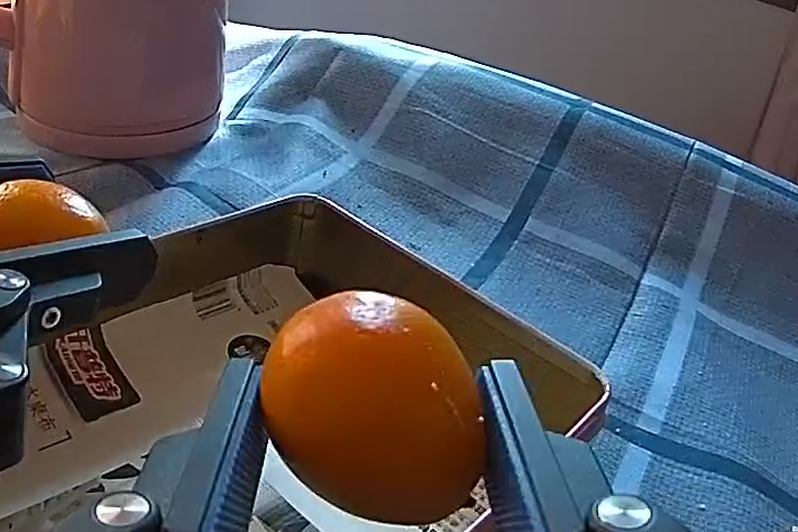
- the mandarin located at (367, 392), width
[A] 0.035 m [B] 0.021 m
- A
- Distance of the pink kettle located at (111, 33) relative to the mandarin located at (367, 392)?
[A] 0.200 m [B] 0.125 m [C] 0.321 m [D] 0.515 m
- C
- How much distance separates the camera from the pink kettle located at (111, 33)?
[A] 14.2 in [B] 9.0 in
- A
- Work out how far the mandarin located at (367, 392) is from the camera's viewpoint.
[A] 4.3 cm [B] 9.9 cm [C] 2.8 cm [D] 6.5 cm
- B
